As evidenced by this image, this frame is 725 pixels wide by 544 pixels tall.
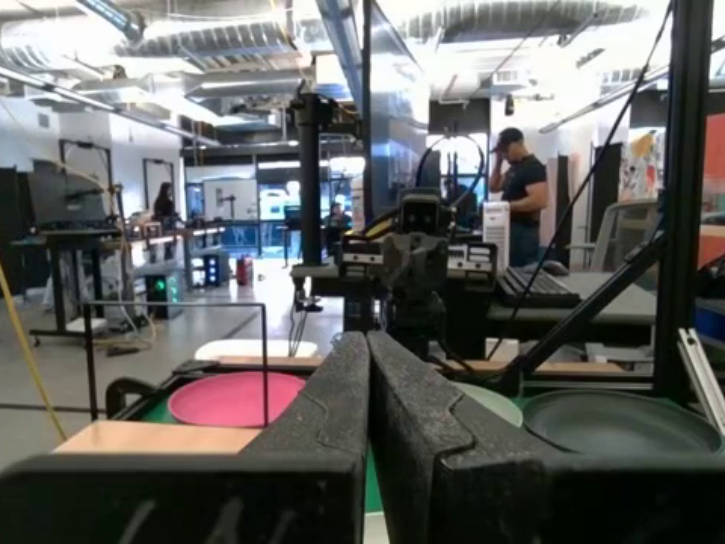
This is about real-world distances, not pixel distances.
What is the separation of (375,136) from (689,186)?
54.4cm

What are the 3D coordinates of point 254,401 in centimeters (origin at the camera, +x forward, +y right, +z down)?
(64.5, -14.6, 17.4)

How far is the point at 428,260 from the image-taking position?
0.547 meters

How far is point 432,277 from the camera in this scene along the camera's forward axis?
559mm

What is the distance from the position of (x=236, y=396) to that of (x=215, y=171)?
4.948m

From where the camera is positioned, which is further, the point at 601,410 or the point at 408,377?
the point at 601,410

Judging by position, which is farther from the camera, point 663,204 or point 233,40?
point 233,40

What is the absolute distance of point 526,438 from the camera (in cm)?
6.3

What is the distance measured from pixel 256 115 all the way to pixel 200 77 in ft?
2.303

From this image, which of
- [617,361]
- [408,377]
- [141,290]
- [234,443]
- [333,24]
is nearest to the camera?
[408,377]

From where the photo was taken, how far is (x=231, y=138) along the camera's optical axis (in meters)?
5.393

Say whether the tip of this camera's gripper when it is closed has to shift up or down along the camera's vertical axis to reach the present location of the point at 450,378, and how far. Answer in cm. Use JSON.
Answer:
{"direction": "down", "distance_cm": 14.2}

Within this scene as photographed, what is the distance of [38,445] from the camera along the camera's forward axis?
2.172m

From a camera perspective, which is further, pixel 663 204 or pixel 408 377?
pixel 663 204

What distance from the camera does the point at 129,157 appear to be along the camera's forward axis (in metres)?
5.117

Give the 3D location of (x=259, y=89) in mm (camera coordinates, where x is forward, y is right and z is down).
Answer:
(5124, -1107, -1934)

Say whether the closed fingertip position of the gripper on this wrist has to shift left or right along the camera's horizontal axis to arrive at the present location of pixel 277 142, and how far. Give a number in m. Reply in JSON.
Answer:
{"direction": "left", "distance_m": 0.954}

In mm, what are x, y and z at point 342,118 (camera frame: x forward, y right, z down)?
(1223, -54, -383)

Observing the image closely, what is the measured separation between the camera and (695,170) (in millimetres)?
683

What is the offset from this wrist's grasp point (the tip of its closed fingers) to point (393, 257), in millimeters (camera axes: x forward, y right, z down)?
(466, 34, -37)

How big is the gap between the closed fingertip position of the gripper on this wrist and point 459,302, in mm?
918

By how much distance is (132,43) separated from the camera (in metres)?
3.952

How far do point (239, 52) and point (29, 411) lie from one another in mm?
3269

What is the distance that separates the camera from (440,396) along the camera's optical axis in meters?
0.075

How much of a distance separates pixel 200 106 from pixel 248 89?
0.584 meters

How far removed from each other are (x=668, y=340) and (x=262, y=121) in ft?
17.192

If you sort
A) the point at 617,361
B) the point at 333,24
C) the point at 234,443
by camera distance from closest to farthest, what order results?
1. the point at 234,443
2. the point at 617,361
3. the point at 333,24
